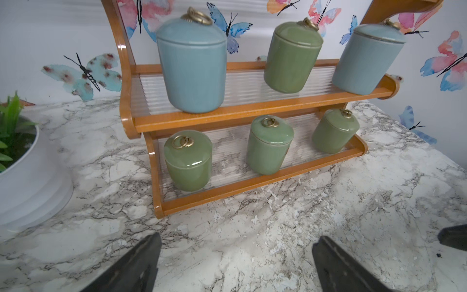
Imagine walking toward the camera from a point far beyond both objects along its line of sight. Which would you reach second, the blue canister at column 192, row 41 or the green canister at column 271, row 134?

The blue canister

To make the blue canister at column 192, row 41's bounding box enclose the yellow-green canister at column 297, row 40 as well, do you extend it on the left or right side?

Right

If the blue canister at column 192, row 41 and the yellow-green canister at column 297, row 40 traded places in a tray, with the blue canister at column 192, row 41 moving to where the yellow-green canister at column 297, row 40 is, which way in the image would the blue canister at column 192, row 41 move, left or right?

Right

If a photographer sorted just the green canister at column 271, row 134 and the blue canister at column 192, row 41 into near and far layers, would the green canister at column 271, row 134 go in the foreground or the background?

The background

